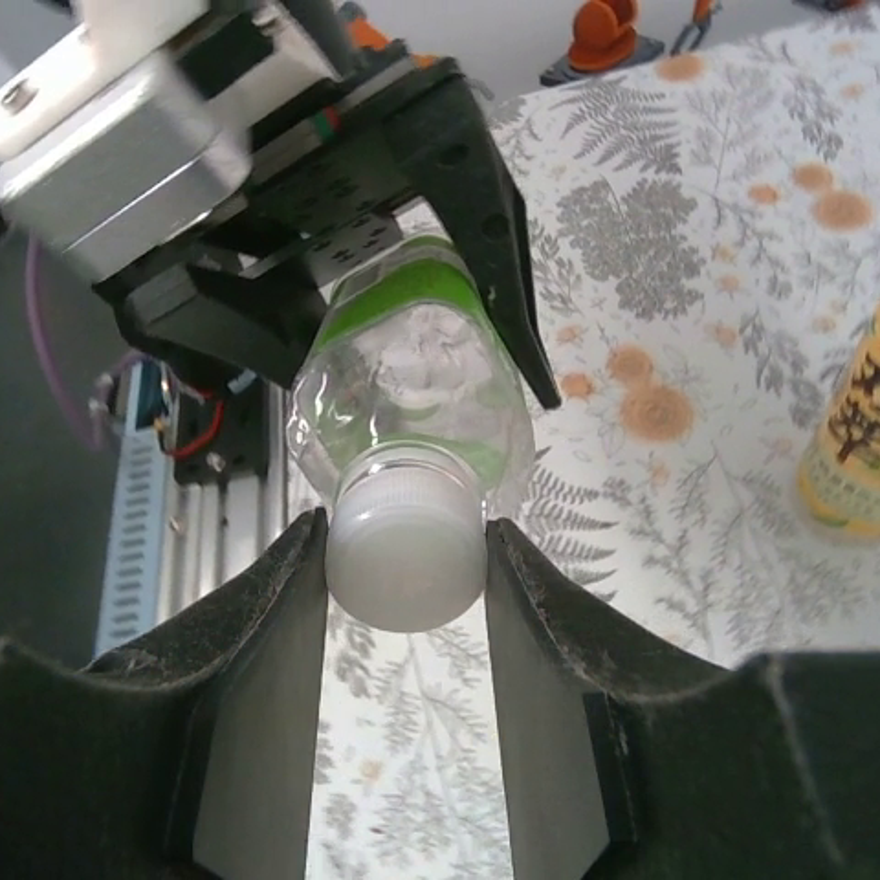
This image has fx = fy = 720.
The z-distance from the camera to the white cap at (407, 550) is 13.7 cm.
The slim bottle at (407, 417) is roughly 6.0 cm across.
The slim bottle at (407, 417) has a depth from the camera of 16.9 cm.
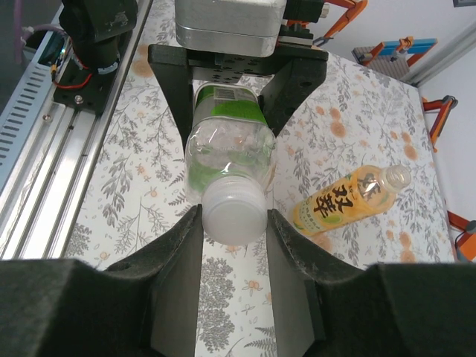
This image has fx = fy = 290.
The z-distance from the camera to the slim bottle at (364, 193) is 34.7 cm.
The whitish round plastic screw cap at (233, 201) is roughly 3.0 cm across.
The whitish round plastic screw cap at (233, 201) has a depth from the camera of 13.6 cm.
